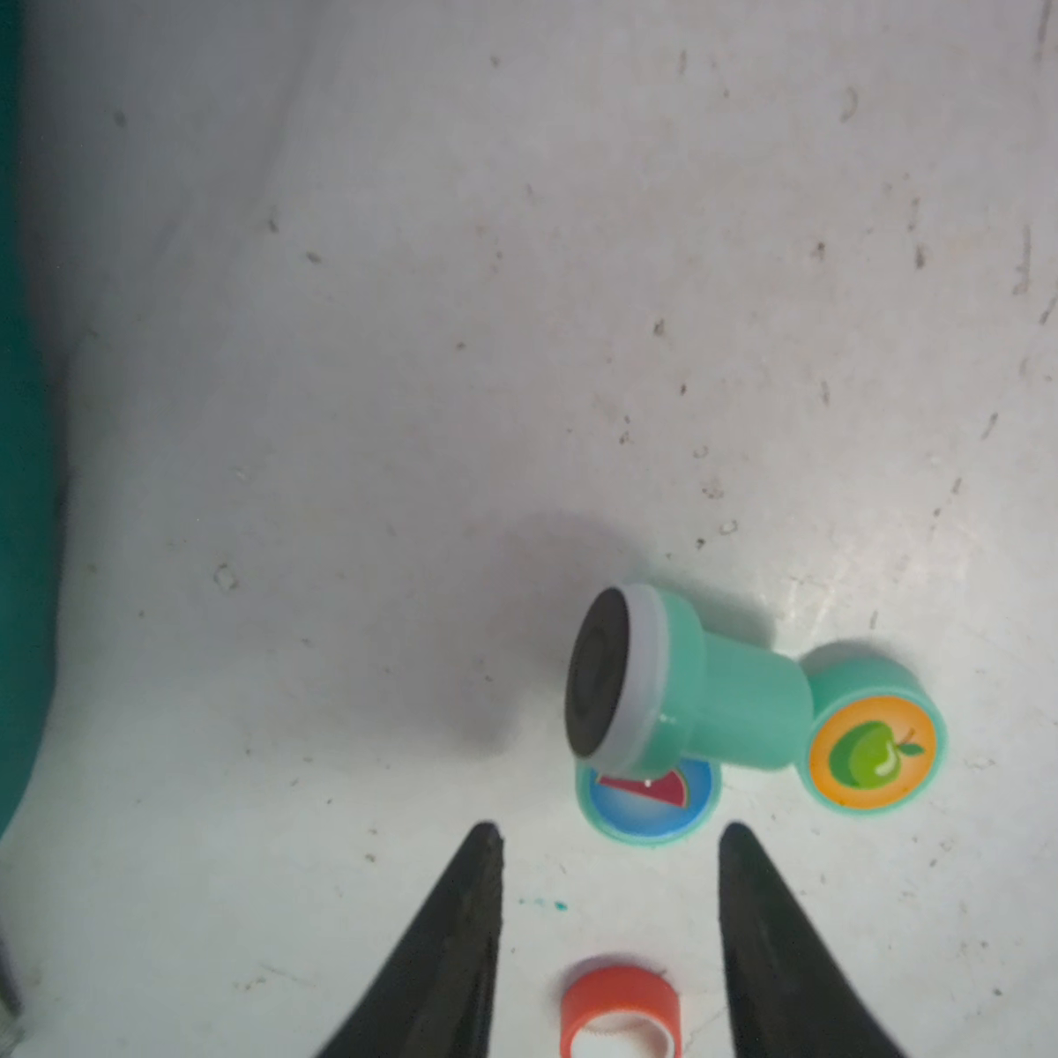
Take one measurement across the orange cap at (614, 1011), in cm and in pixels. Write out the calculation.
True span: about 2.5 cm
Endpoints: (562, 1011), (679, 1011)
Span in the image = 679 - 562 = 117 px
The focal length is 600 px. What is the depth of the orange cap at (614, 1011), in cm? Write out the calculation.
Distance from the camera = focal length * true span / span in the image = 600 * 2.5 / 117 = 12.8 cm
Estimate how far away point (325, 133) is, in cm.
7.9
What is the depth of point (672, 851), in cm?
11.8
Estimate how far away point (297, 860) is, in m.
0.118
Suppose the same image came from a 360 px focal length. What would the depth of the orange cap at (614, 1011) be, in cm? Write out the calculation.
Distance from the camera = focal length * true span / span in the image = 360 * 2.5 / 117 = 7.7 cm
